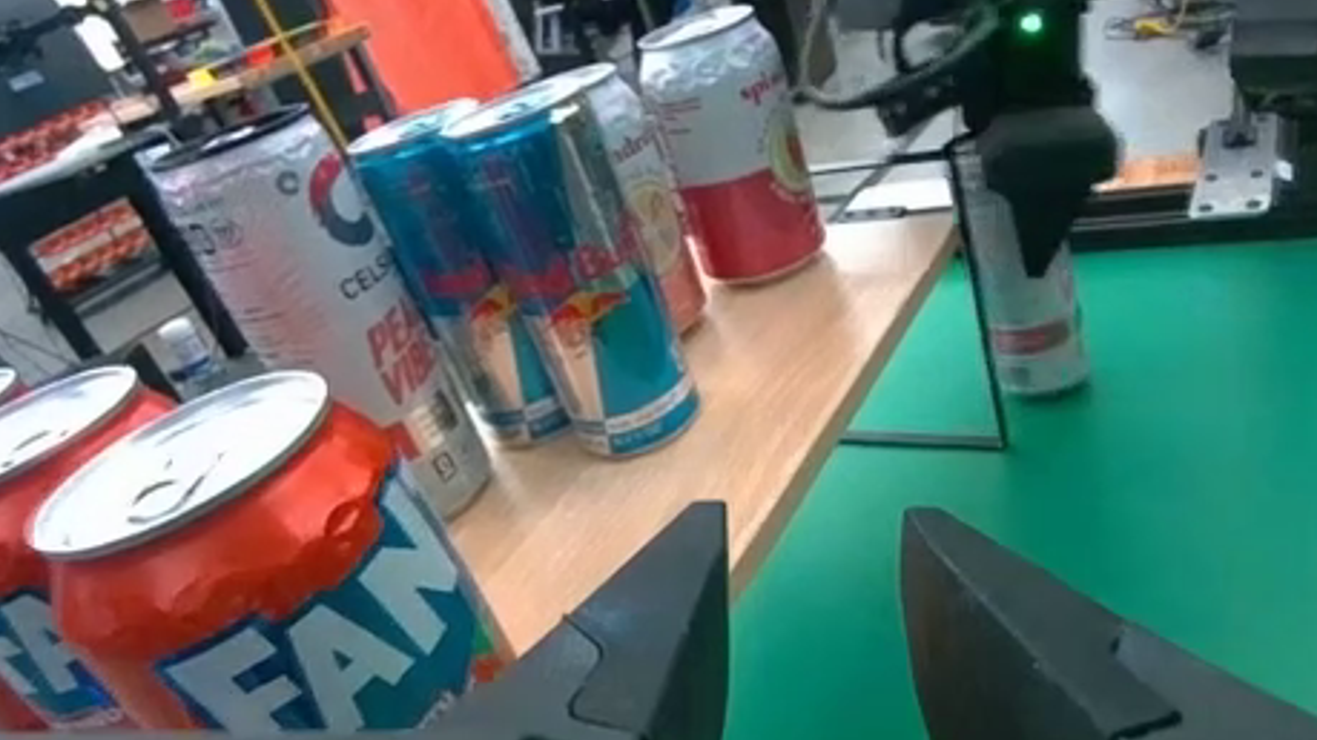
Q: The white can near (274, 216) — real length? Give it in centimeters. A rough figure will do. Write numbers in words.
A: Sixteen centimetres
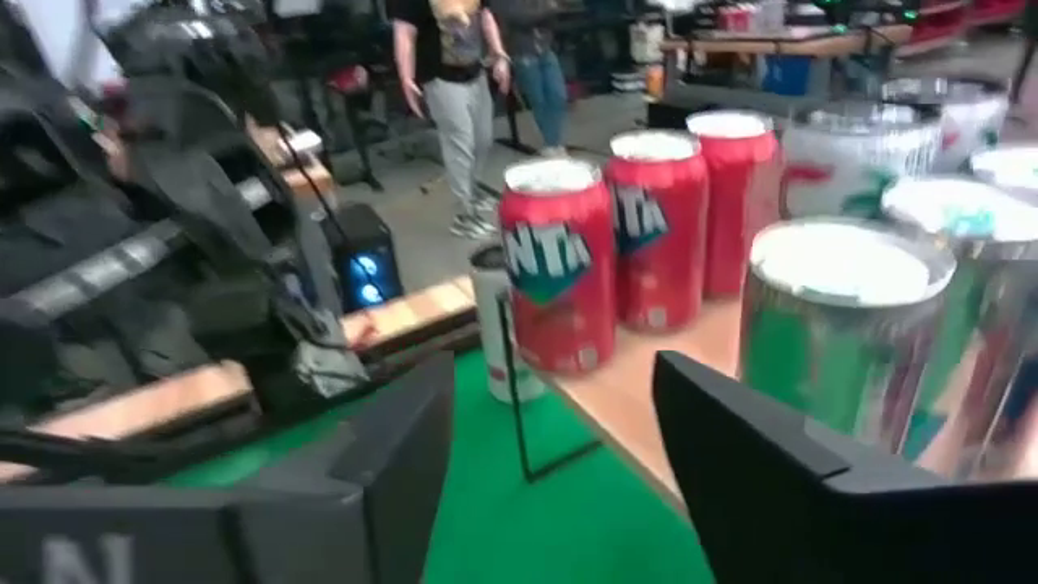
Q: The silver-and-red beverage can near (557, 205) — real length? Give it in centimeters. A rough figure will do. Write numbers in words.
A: Thirteen centimetres
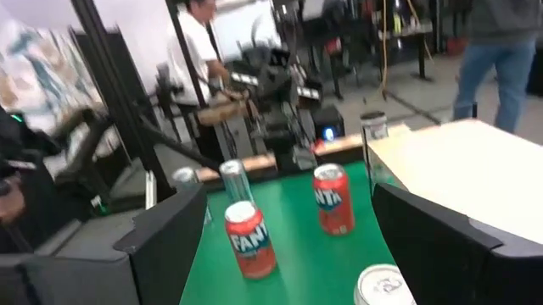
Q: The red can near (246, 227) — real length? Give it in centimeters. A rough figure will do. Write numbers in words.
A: Twelve centimetres
